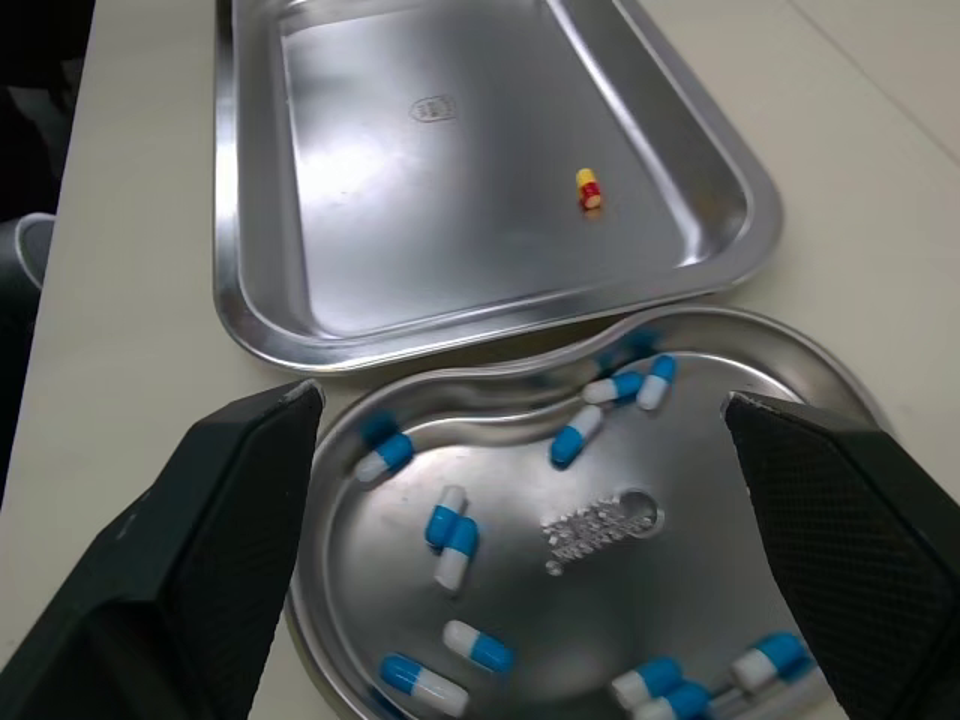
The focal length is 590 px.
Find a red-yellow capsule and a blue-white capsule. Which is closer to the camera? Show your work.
Red-yellow capsule: at (588, 188), depth ≈ 24.8 cm
Blue-white capsule: at (474, 645), depth ≈ 15.9 cm
Compare the depths: 15.9 < 24.8
Closer: blue-white capsule
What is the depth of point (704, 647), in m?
0.16
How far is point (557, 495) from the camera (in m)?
0.18
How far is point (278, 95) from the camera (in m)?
0.30
